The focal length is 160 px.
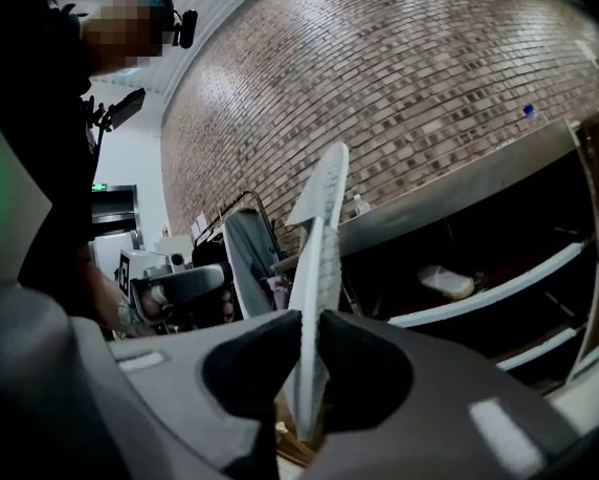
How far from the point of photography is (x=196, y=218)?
1794 mm

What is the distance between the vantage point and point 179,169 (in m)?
1.99

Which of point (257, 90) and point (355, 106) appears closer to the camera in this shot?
point (355, 106)

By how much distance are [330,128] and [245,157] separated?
73.0 cm

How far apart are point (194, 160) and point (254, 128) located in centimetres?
115.9

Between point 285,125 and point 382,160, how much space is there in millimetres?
695

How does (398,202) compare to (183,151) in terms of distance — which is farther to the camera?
(183,151)

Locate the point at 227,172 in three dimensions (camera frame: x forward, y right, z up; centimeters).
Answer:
(132.5, -66.5, 61.2)

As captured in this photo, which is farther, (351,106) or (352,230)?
(351,106)

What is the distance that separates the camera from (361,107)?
667mm

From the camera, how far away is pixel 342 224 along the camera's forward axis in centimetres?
37.5

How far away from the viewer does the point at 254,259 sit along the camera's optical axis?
0.78m

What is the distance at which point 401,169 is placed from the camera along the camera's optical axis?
2.100 feet

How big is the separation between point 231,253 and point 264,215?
11.04 inches

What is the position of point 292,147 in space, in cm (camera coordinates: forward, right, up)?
(93.3, -5.1, 59.9)

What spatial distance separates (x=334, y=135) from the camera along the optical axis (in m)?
0.78

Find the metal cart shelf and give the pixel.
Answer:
(519, 279)

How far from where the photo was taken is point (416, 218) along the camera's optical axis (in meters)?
0.28
